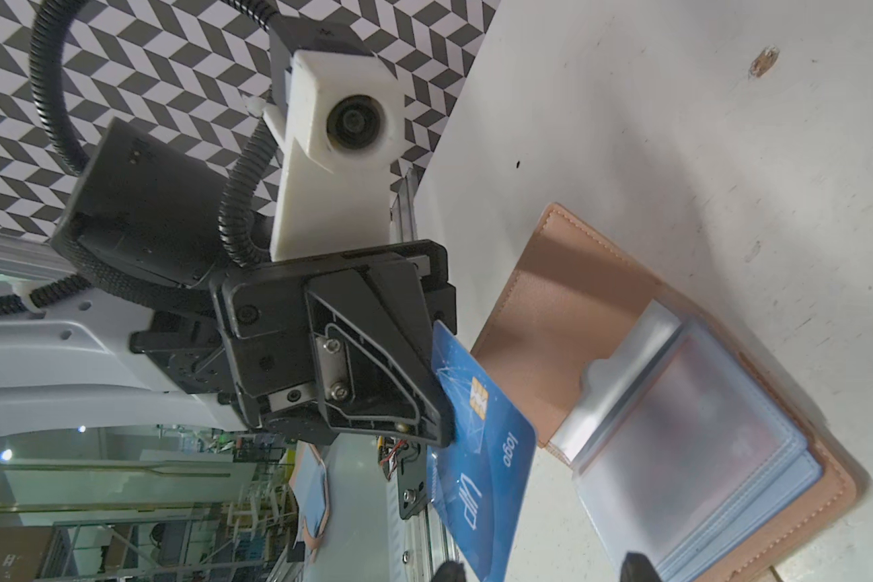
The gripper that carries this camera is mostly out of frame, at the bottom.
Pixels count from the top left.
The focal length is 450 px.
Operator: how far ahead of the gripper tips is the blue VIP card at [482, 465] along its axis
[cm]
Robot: That'd be 4 cm.
